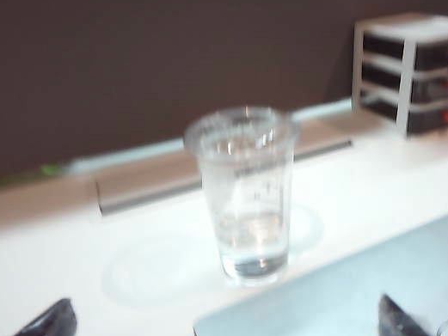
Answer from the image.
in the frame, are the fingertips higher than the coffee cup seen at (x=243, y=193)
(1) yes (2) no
2
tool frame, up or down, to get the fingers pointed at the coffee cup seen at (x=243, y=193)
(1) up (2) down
2
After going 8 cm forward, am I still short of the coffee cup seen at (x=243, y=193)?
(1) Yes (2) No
1
